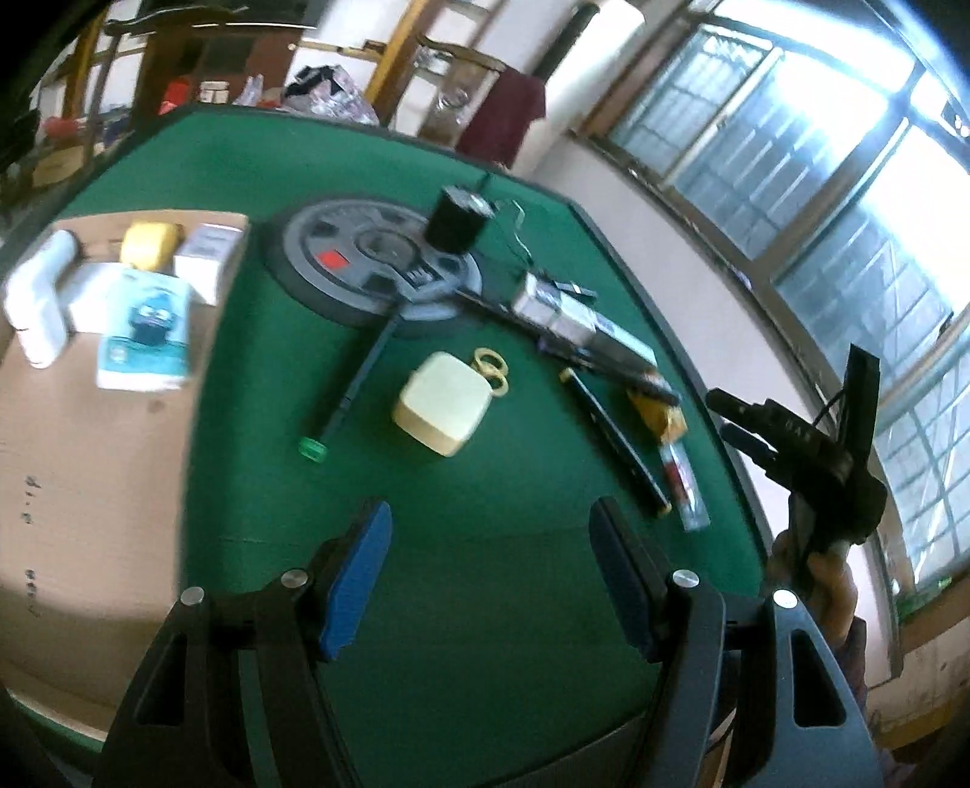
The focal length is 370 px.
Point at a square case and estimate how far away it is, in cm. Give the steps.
Pixel: (442, 404)
Edge pixels: (408, 380), (478, 425)
Size in the image = sqrt((478 - 408)**2 + (425 - 380)**2) = 83 px
Actual size ~ 4.7 cm
Depth = focal length * actual size / size in the image = 370 * 4.7 / 83 = 21.0 cm
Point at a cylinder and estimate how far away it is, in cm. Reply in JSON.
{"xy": [455, 222], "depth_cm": 31.8}
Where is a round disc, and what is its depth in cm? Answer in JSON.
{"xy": [375, 255], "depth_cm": 29.0}
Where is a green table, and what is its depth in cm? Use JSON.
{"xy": [485, 607], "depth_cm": 17.4}
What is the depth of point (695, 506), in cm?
29.3
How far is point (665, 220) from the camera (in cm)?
120.6
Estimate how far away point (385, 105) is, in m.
1.416
